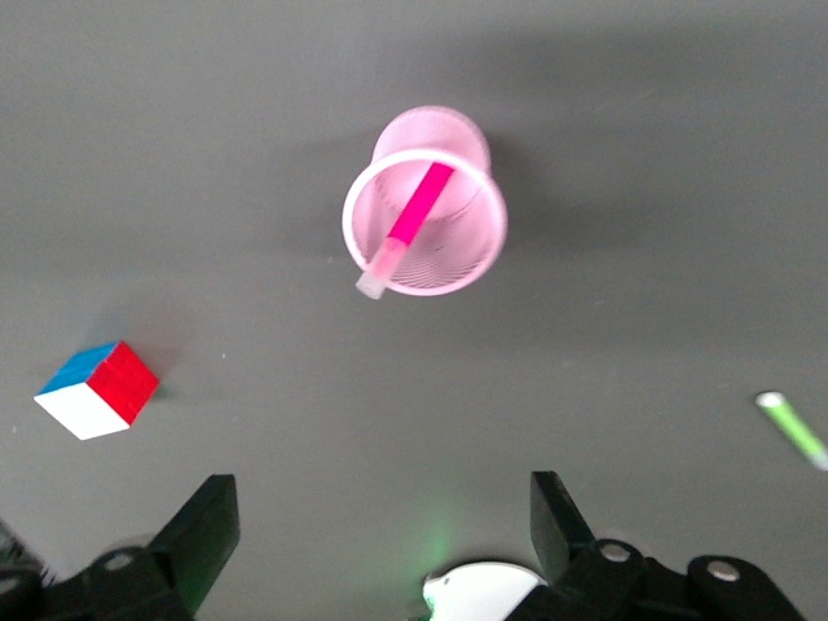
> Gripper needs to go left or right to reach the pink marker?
Right.
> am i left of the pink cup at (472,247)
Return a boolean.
True
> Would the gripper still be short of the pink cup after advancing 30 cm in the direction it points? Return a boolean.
False
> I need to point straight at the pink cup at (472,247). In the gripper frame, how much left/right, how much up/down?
4.4 cm to the right, 9.1 cm up.
